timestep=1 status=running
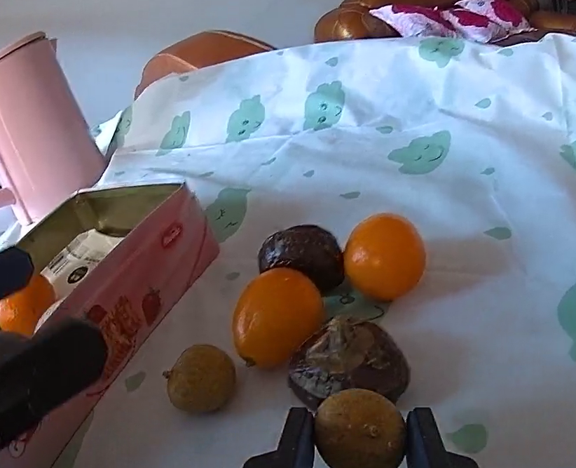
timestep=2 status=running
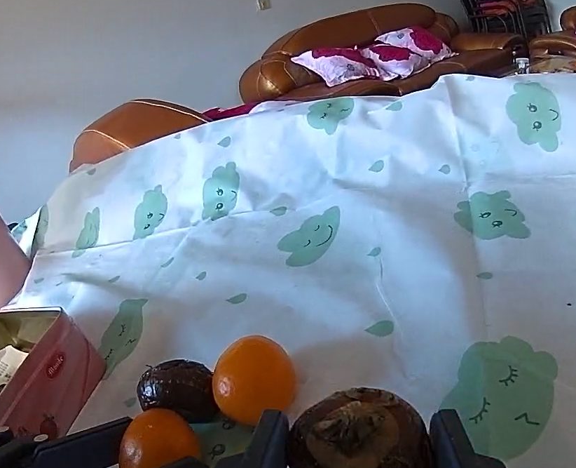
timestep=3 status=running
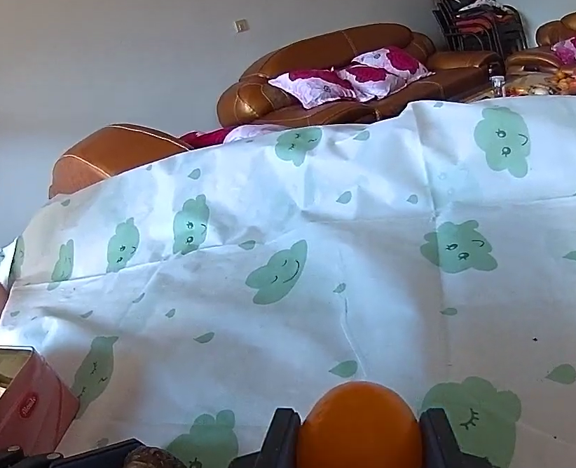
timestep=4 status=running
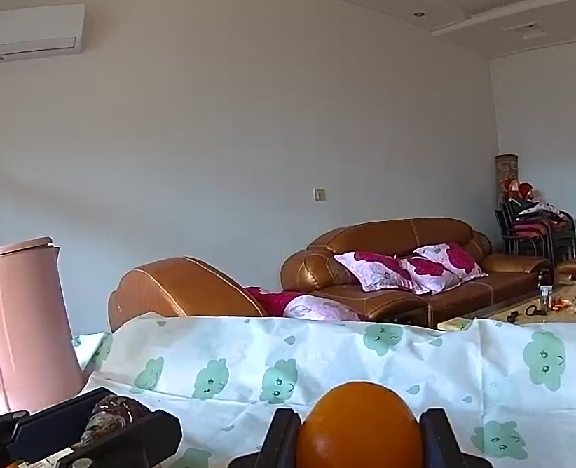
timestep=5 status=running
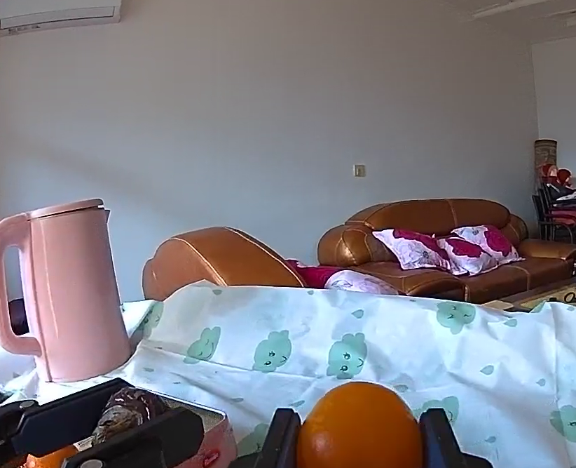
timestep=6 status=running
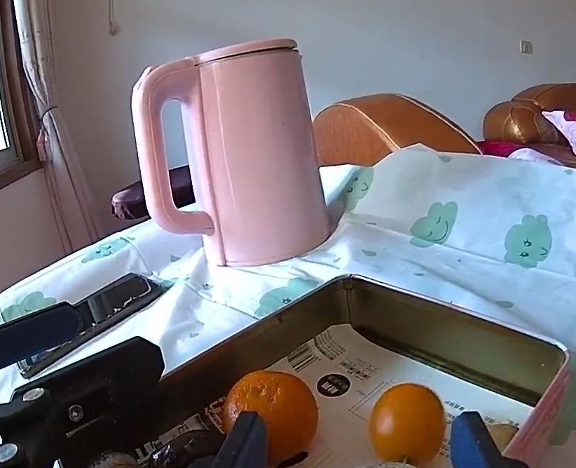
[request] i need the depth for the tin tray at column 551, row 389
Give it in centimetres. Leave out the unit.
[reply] 13.6
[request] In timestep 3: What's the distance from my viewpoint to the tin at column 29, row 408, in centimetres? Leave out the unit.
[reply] 20.5
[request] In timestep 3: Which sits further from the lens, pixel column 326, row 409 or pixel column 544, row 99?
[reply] pixel column 544, row 99
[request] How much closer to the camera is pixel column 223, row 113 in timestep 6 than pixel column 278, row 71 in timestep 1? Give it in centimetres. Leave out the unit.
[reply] 6.3
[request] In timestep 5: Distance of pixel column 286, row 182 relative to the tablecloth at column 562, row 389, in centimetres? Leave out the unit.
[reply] 261.1
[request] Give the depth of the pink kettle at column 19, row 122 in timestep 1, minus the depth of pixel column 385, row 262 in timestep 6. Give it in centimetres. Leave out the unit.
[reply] 7.3
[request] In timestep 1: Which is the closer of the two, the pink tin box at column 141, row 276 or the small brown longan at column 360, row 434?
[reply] small brown longan
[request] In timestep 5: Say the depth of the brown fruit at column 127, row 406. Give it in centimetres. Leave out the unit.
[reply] 14.1
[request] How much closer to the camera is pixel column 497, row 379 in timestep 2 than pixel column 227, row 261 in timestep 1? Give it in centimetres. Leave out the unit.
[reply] 10.9
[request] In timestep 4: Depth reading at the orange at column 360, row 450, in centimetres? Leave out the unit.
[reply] 9.6
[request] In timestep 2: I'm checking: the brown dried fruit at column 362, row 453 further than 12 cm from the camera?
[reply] no
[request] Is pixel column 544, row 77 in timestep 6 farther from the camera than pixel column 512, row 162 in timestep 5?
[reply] no
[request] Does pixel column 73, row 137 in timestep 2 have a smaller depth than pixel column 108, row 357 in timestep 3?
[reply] no
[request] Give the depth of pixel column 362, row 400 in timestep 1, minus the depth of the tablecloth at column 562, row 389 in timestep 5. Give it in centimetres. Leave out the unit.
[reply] -21.2
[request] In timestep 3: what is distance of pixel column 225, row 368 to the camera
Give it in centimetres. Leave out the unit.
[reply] 22.8
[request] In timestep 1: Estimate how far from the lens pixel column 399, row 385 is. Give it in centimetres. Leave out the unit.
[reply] 13.2
